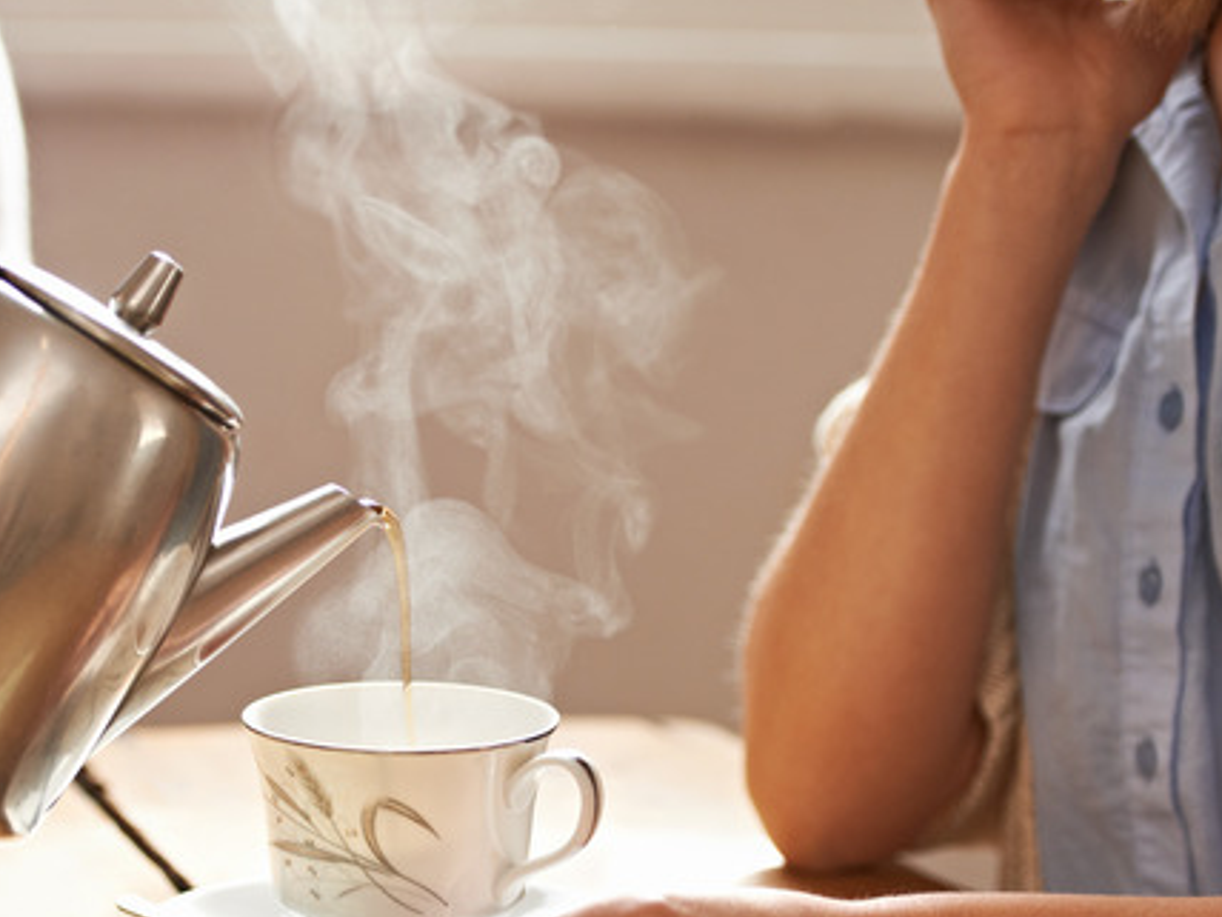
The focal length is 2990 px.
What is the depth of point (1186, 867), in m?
1.157
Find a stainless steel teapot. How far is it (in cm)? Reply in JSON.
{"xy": [1, 547], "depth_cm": 80.9}
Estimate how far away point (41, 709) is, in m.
0.824
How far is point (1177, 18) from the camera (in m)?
1.184
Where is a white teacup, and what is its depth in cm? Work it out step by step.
Location: (409, 812)
Endpoints: (266, 812), (598, 809)
Size in pixels = sqrt((598 - 266)^2 + (812 - 809)^2) = 332 px
Physical size: about 10.2 cm
Distance from the camera = focal length * physical size / size in pixels = 2990 * 10.2 / 332 = 91.9 cm
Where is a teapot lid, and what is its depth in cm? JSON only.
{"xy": [112, 318], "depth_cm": 81.4}
